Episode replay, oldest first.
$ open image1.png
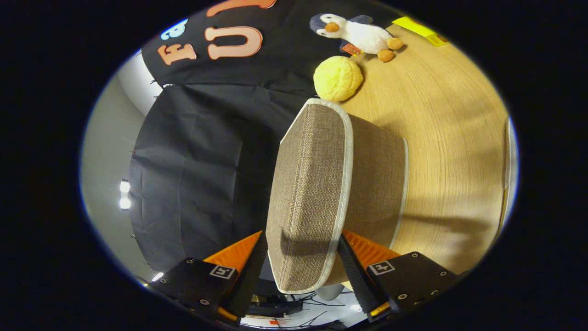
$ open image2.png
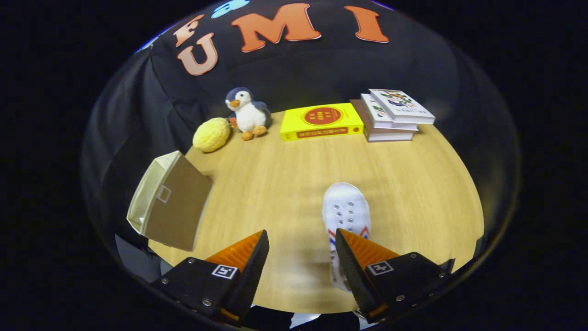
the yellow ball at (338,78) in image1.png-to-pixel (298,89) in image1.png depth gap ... 525 millimetres
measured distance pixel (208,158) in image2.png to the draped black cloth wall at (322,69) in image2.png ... 645 millimetres
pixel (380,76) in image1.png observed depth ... 259 millimetres
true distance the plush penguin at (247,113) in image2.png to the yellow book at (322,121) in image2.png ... 269 millimetres
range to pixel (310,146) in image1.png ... 125 millimetres
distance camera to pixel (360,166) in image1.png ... 159 millimetres
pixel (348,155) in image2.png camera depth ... 384 millimetres
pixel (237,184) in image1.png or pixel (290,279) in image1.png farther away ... pixel (237,184) in image1.png
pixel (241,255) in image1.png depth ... 91 millimetres
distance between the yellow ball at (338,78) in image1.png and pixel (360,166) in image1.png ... 302 millimetres
